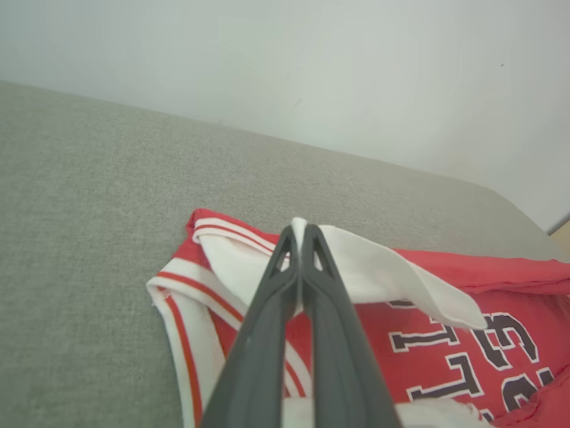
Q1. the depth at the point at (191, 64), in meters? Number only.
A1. 0.436

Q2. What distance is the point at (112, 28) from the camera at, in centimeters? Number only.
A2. 38.3

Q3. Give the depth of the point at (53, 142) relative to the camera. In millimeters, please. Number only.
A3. 208

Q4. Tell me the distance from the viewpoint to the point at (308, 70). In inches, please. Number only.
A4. 19.0

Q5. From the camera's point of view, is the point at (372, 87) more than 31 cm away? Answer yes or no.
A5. Yes.

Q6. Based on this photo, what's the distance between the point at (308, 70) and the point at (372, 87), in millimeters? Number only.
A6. 131

